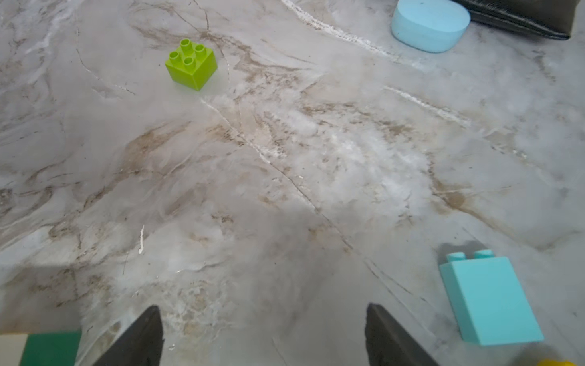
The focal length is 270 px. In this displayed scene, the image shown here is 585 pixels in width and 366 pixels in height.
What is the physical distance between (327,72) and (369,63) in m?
0.039

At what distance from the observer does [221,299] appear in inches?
6.58

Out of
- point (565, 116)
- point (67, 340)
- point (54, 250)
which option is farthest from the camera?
point (565, 116)

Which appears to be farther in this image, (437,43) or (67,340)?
(437,43)

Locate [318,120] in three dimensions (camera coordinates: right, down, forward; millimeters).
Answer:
(20, -48, 221)

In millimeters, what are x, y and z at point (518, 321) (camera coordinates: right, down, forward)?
(115, 66, 155)

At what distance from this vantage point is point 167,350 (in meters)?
0.156

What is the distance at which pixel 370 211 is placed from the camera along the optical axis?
19.2 cm

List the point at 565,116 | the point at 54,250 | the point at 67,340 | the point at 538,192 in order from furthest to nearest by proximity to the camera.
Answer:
the point at 565,116 > the point at 538,192 > the point at 54,250 > the point at 67,340

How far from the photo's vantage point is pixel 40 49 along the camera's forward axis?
0.252 m

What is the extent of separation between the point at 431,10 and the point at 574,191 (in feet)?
0.530

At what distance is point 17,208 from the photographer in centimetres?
18.5

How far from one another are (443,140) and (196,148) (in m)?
0.191

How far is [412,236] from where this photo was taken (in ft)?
0.610

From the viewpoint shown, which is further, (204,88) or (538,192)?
(204,88)

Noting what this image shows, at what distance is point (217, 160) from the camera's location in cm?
20.5

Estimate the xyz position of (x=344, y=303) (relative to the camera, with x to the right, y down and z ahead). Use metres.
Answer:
(0.030, 0.067, 0.169)

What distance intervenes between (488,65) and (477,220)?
0.449 ft

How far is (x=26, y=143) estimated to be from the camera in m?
0.207

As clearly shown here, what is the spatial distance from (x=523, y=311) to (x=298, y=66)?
216 millimetres

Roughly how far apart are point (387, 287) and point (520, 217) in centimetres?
10.0

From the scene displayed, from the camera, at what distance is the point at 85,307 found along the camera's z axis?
162 millimetres
